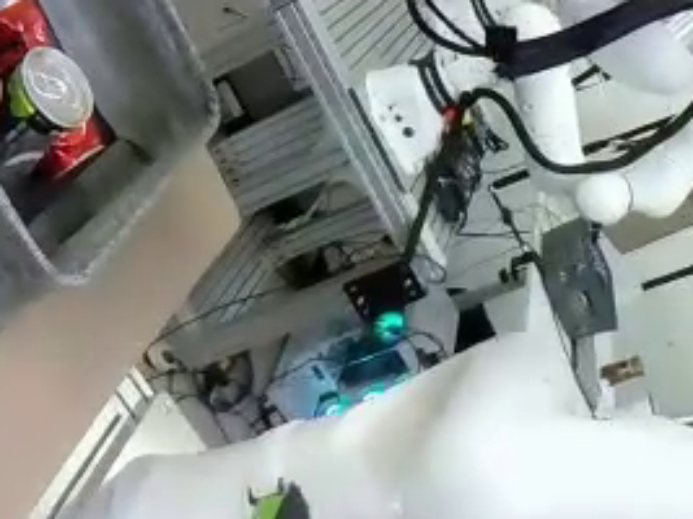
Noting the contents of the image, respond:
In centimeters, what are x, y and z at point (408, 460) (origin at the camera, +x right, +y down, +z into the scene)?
(4.3, 14.4, 66.6)

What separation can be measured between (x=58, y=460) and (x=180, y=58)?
1.084 ft

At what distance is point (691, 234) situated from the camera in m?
3.184

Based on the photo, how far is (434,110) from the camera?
179.5 cm

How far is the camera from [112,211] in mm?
622

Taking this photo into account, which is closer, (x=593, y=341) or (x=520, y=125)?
(x=520, y=125)

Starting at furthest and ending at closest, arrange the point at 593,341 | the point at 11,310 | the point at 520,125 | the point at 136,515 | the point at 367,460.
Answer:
the point at 593,341
the point at 520,125
the point at 136,515
the point at 367,460
the point at 11,310

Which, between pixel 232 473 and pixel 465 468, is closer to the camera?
pixel 465 468

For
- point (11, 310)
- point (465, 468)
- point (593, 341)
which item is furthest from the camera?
point (593, 341)

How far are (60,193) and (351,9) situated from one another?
1416 mm

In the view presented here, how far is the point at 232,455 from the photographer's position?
2.560 ft

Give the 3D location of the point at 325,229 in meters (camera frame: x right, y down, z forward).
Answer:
(-0.057, -0.079, 2.518)

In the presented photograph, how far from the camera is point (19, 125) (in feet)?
1.638

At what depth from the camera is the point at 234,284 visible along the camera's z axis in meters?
2.343

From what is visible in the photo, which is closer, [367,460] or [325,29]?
[367,460]

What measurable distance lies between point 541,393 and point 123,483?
379 millimetres

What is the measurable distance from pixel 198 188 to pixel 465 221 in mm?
1304

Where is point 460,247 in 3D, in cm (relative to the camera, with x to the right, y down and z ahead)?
(24.9, -2.6, 205.2)

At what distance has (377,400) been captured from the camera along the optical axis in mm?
741

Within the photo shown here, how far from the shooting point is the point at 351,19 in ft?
6.348

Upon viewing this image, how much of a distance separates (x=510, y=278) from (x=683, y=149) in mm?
781

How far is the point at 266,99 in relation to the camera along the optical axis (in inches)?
101.94

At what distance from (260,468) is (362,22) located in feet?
4.653
